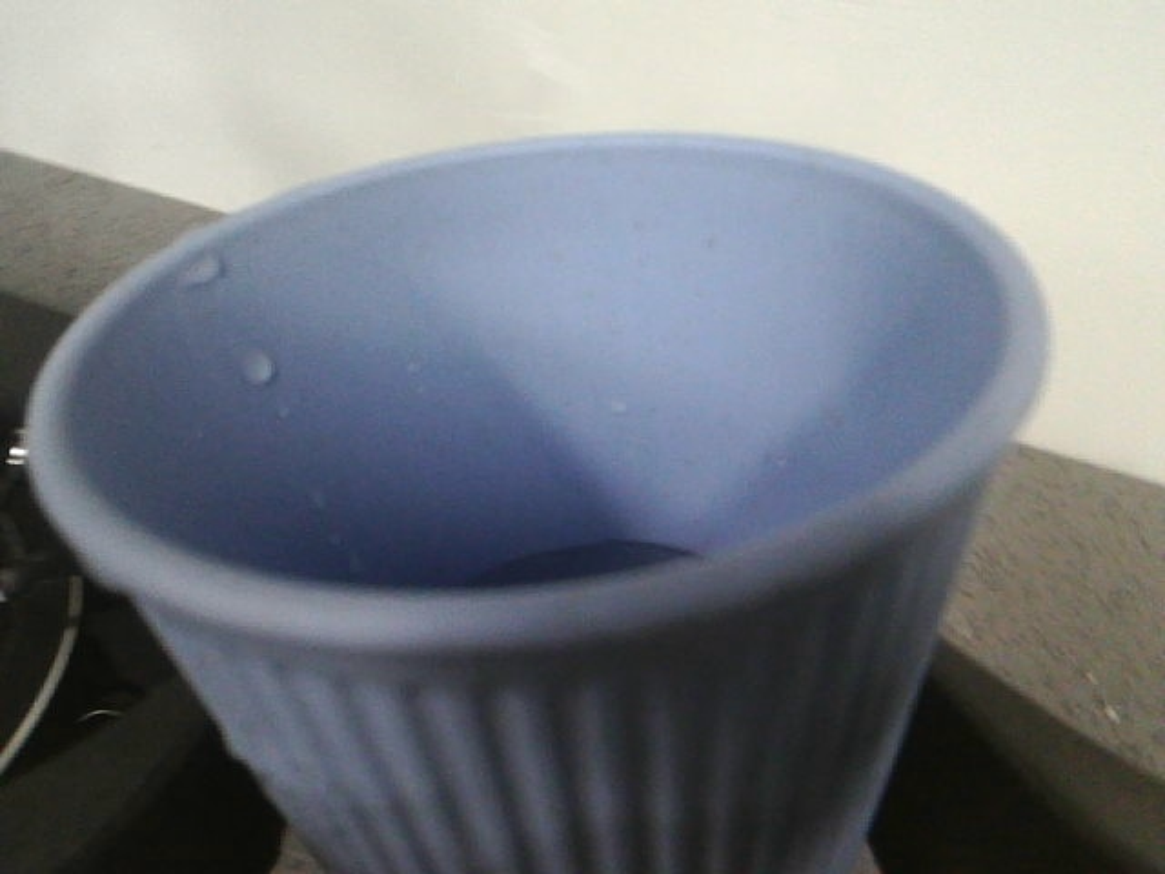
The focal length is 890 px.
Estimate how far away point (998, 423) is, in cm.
7.3
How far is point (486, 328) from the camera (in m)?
0.124
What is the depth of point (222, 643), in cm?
6.4
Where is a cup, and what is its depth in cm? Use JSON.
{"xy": [547, 365], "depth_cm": 12.8}
